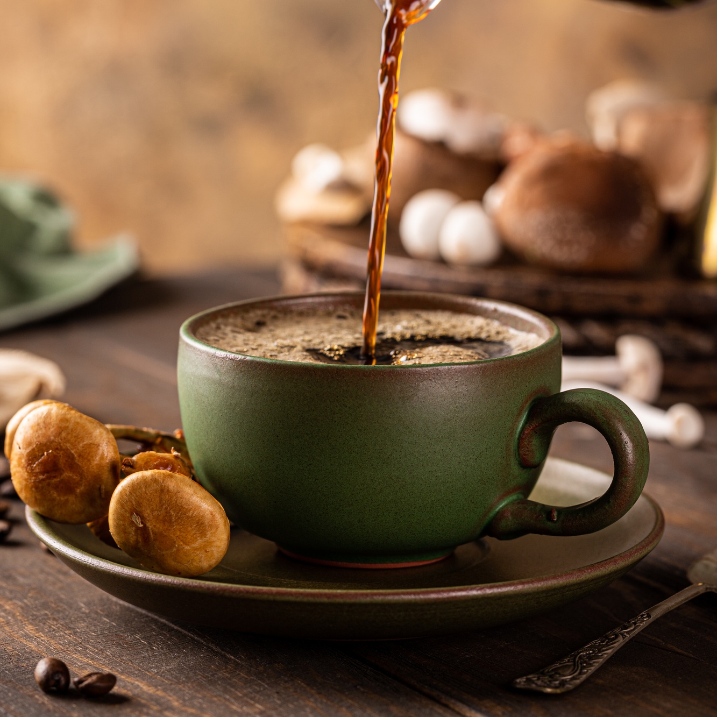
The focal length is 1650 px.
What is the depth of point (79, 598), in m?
0.413
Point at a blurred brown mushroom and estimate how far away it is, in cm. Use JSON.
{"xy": [579, 210], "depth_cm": 64.0}
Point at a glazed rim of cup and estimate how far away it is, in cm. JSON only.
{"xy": [386, 304], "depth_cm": 44.5}
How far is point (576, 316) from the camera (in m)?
0.623
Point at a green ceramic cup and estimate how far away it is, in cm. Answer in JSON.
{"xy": [394, 440], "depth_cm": 38.2}
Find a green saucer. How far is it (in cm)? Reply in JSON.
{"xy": [378, 592], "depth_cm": 36.2}
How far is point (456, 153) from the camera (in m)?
0.733
